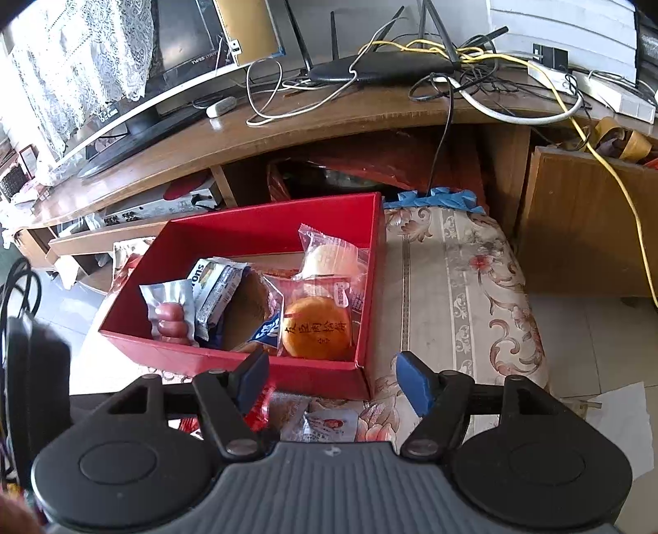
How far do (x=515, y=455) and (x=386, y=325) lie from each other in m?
0.228

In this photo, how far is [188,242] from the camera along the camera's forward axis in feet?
1.272

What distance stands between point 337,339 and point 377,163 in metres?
0.277

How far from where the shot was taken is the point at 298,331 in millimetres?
226

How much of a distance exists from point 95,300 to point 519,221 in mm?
1259

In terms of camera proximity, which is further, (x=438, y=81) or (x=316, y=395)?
(x=438, y=81)

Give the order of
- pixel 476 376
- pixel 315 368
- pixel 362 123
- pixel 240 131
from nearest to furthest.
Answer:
pixel 315 368 < pixel 476 376 < pixel 362 123 < pixel 240 131

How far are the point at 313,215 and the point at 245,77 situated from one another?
1.873 ft

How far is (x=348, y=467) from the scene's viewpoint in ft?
0.168

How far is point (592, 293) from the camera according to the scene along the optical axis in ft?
1.148

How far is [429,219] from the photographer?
334mm

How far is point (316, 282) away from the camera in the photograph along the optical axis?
233 millimetres

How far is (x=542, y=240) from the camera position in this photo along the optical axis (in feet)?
1.053

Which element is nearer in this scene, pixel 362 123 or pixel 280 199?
pixel 362 123

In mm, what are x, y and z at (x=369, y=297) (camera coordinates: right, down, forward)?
(27, 8, 215)

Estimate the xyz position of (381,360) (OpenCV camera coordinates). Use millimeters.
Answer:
(43, 64, 255)

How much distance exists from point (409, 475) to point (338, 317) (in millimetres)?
179

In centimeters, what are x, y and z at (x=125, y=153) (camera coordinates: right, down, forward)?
(-43.9, -28.3, 50.0)

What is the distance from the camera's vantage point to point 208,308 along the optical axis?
0.904 ft

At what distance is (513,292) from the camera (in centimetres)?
25.8

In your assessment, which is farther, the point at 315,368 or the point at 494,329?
the point at 494,329

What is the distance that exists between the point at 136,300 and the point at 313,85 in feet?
1.340

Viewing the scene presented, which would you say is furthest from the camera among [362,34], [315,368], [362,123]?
[362,34]
